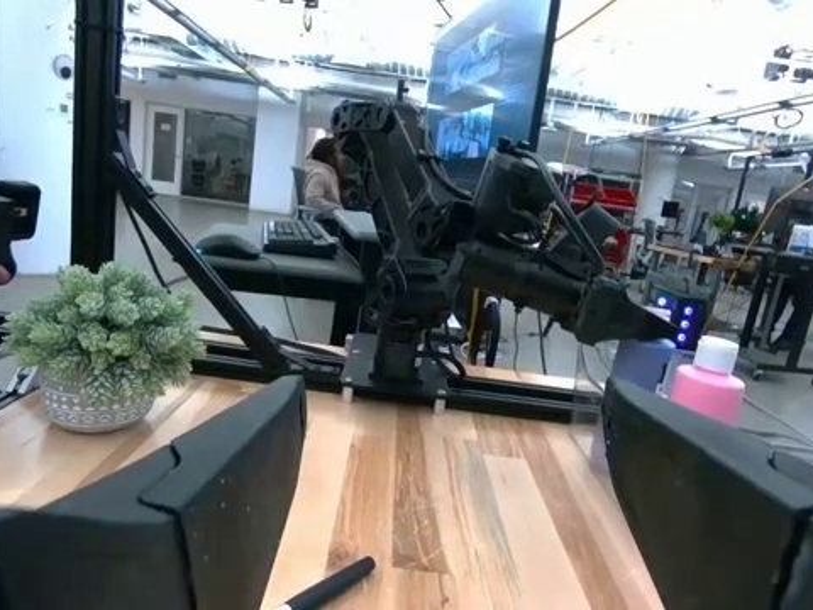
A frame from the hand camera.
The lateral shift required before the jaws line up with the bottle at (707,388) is 21.9 centimeters right.
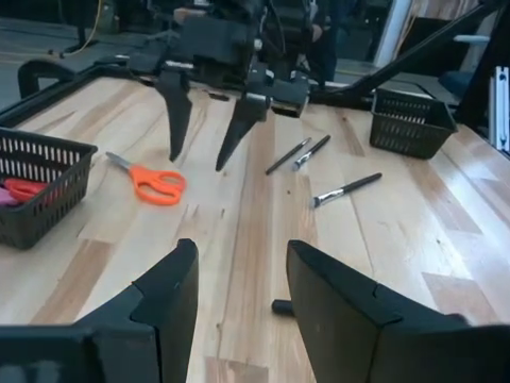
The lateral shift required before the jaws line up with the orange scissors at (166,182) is 6.7 centimeters left.
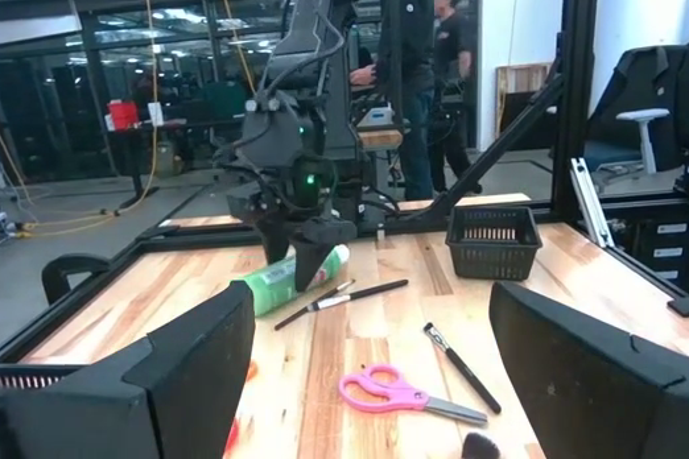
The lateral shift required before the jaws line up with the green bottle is 9.8 centimeters left.
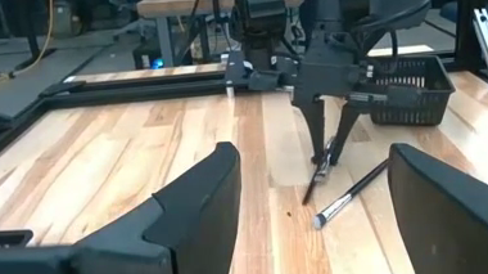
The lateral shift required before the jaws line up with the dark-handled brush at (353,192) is 5.8 centimeters right.
